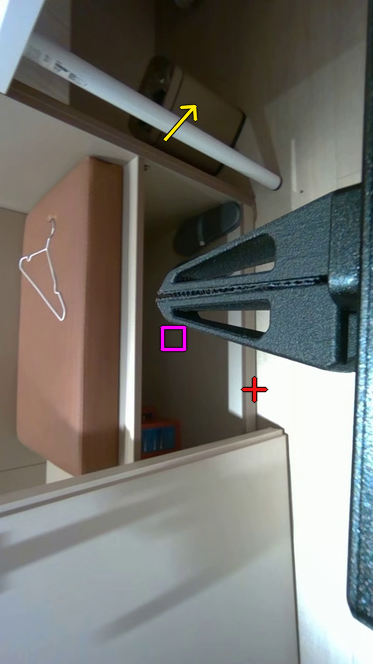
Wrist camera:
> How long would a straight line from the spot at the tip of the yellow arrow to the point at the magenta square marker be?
Close to 71.6 centimeters.
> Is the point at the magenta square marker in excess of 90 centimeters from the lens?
Yes.
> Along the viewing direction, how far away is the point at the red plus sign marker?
99.5 centimeters from the camera.
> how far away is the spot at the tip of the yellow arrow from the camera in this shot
Roughly 96.2 centimeters.
